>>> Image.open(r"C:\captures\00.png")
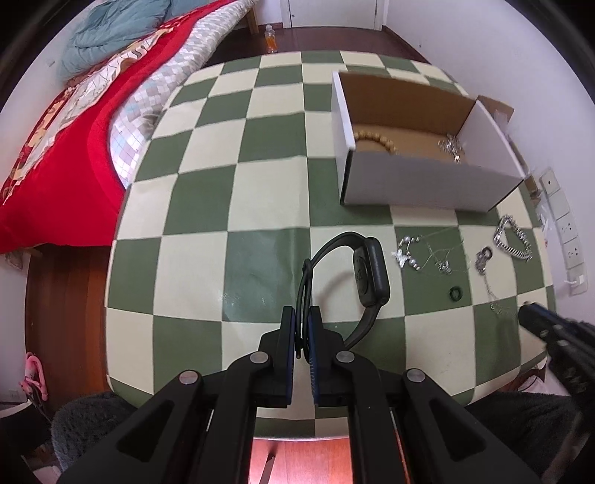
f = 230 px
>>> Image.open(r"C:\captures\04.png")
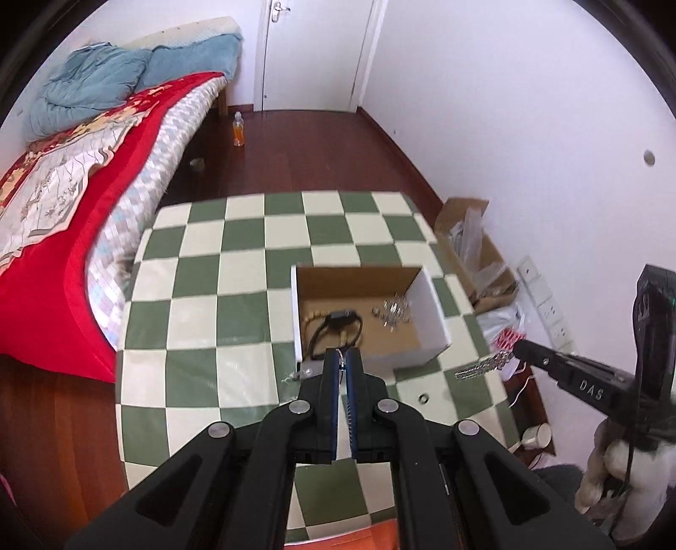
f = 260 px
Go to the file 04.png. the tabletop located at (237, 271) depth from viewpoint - 14.7 in
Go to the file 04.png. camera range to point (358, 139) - 66.1 in
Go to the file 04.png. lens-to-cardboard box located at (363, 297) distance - 15.2 in
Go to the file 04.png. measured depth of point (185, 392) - 10.3 in
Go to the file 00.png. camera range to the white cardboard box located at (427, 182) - 6.4 in
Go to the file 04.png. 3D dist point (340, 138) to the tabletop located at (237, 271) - 64.9 in
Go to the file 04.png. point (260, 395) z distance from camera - 11.2 in
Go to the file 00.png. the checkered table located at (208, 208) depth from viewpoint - 8.3 in
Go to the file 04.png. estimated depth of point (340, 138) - 64.8 in
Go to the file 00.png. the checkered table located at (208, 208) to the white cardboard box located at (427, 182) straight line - 8.0 in
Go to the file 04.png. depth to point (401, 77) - 51.1 in
